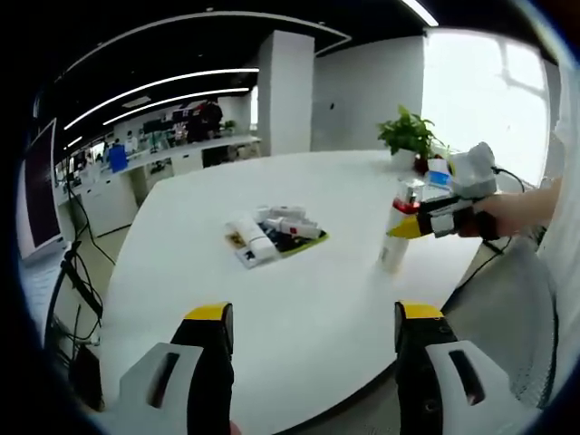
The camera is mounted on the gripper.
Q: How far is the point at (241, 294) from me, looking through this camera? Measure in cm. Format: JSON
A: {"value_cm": 27.4}
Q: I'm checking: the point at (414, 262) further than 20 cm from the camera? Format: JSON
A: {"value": true}
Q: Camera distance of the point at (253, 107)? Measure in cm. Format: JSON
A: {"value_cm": 483.2}
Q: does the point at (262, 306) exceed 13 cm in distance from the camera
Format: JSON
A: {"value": true}
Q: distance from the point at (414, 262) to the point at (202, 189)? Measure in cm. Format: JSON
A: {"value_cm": 74.4}
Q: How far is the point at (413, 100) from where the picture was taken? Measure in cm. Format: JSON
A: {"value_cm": 182.3}
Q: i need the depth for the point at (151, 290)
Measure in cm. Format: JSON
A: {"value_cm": 24.7}
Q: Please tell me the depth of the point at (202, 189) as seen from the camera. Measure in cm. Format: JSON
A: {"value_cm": 66.9}
